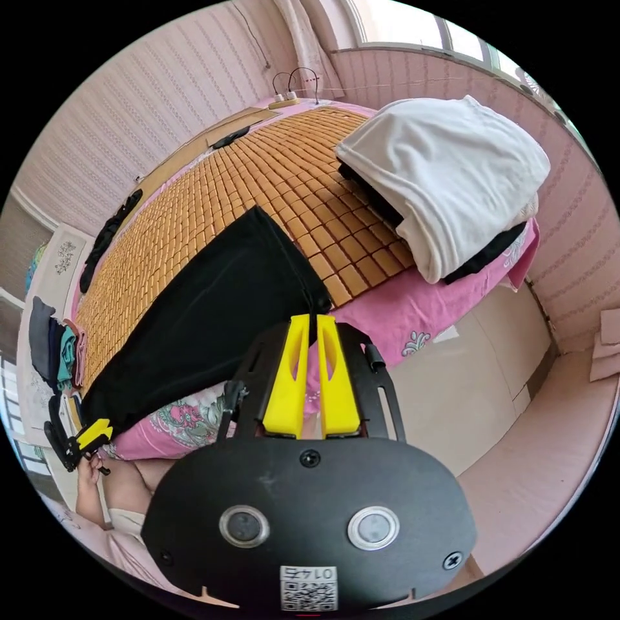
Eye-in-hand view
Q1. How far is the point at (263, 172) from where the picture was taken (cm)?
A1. 31.7 centimeters

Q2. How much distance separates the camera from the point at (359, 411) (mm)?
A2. 62 millimeters

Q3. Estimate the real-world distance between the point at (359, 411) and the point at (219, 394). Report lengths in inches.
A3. 8.3 inches

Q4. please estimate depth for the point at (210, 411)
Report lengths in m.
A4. 0.208 meters

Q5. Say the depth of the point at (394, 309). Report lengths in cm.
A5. 18.6 centimeters

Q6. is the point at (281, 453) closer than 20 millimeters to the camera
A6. No

